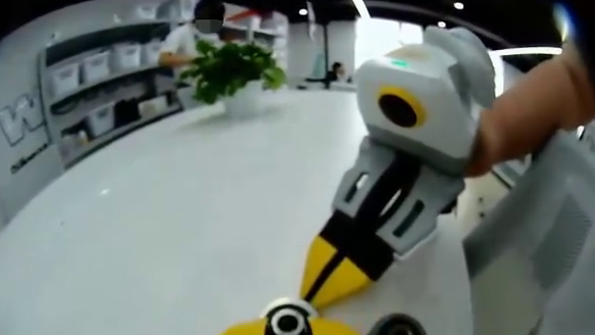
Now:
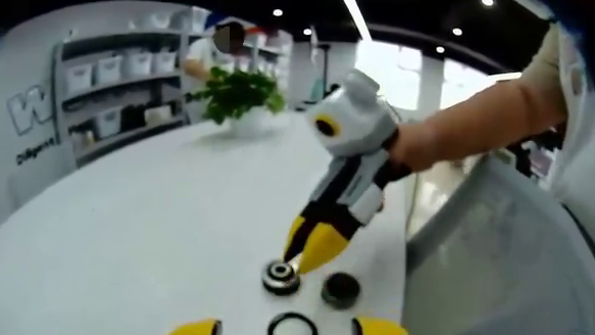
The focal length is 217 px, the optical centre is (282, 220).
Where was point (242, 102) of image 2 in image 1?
[235, 77]
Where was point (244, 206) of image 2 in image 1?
[236, 203]
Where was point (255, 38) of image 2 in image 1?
[249, 21]
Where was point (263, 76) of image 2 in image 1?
[258, 46]
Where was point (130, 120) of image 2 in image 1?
[123, 114]
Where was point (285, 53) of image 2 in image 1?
[281, 34]
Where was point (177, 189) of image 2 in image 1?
[154, 185]
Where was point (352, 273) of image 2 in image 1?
[405, 307]
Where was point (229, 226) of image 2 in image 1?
[213, 235]
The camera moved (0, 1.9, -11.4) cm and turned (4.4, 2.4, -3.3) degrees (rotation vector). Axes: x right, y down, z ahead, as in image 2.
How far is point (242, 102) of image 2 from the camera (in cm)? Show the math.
Match in image 1: (235, 77)
Lens distortion: too large to triangulate
Depth by eye ≈ 69.7 cm
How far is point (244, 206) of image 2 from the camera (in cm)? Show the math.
Match in image 1: (236, 203)
Lens distortion: small
Corrected for the turn = (236, 203) rotated by (-4.4, -2.4, 3.3) degrees = (227, 217)
Disparity in x = 227 - 244 = -17 px
Pixels from centre = 227 - 282 = -55 px
Depth = (focal length * move right - pixels from centre * move ahead) / disparity = (217 * 0 - (-55) * (-11.4)) / (-17) = (0 - 627) / (-17) = -627 / (-17) = 36.9 cm
